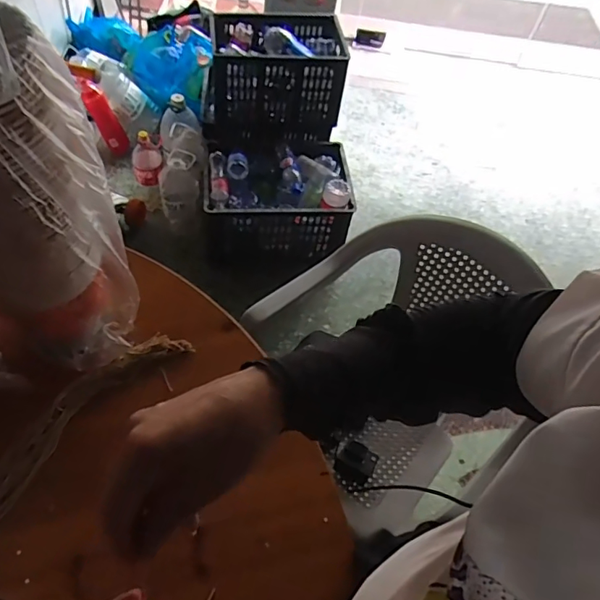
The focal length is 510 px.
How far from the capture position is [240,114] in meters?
1.774

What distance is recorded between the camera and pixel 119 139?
2.054m

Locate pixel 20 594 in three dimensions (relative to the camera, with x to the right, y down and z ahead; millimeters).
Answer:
(-333, 351, 573)

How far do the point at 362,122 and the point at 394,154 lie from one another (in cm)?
22.2

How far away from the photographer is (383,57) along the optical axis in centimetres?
258.1

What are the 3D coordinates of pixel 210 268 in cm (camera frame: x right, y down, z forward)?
(-33.0, -11.3, 183.7)

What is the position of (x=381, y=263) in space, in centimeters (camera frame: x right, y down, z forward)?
(29.4, -13.0, 185.7)

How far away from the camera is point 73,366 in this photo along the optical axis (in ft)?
2.344

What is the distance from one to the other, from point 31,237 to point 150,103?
169.8 cm

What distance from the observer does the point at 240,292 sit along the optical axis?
1.855 m

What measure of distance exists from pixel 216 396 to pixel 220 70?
159.3 cm

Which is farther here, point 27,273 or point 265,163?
point 265,163

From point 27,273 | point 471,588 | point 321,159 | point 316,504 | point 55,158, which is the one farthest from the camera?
point 321,159

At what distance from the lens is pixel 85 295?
26.64 inches

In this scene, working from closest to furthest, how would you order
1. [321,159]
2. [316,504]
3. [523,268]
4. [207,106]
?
1. [316,504]
2. [523,268]
3. [321,159]
4. [207,106]

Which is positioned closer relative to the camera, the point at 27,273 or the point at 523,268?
the point at 27,273

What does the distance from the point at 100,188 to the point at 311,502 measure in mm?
474

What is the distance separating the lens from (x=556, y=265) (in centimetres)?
201.8

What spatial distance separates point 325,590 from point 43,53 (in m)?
0.657

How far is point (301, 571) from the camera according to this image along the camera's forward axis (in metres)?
0.623

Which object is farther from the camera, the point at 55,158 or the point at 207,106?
the point at 207,106

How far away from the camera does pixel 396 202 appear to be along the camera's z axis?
6.967 ft

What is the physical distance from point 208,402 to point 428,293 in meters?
0.867
